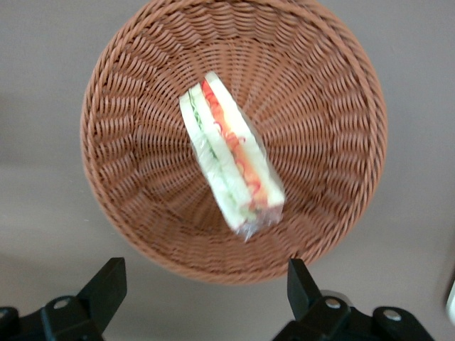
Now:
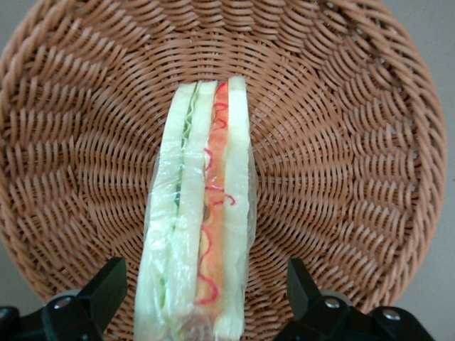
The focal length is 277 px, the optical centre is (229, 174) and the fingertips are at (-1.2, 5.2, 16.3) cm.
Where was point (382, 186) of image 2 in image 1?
[347, 117]
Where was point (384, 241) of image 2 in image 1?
[357, 159]
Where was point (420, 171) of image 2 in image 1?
[368, 103]
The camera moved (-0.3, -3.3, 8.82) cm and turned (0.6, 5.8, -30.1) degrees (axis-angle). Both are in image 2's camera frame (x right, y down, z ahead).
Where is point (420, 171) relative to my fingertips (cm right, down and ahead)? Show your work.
Match in image 1: (368, 103)
Lens distortion: small
With the camera's turn undone = (368, 103) rotated by (-0.6, -5.8, 30.1) degrees = (350, 178)
Parallax in x = 350 - 420 = -70 px
Pixels from centre = 350 - 229 = 121 px
Depth = (focal length * move right - pixels from centre * move ahead) / parallax = (277 * (-0.3) - 121 * 8.82) / (-70) = (-83.1 - 1067.22) / (-70) = -1150.32 / (-70) = 16.4 cm
Right of the camera = (x - centre x) * depth / focal length = (420 - 229) * 16.4 / 277 = 11.3 cm
Down from the camera = (y - centre y) * depth / focal length = (171 - 174) * 16.4 / 277 = -0.2 cm
From the fingertips = (right, down, depth) - fingertips = (11.3, -0.2, 16.4) - (-1.2, 5.2, 16.3) = (12.5, -5.4, 0.1) cm
Between the fingers? no
